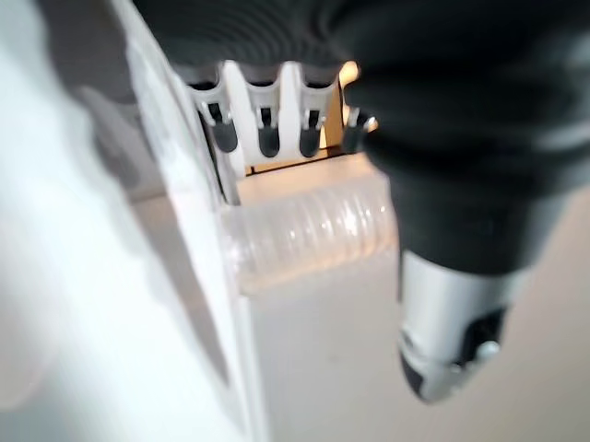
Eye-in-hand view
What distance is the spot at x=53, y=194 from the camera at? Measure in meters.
In this image, the depth of the spot at x=53, y=194 is roughly 0.114 m.
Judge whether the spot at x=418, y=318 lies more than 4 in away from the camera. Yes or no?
No.
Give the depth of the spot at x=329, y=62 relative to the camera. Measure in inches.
Relative to the camera, the spot at x=329, y=62 sits at a depth of 2.7 in.
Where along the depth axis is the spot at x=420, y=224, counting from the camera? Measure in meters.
The spot at x=420, y=224 lies at roughly 0.061 m from the camera.
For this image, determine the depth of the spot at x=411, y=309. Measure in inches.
The distance between the lens and the spot at x=411, y=309 is 2.9 in.
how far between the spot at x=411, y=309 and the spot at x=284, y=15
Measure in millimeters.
The 3D distance between the spot at x=411, y=309 and the spot at x=284, y=15 comes to 72 mm.
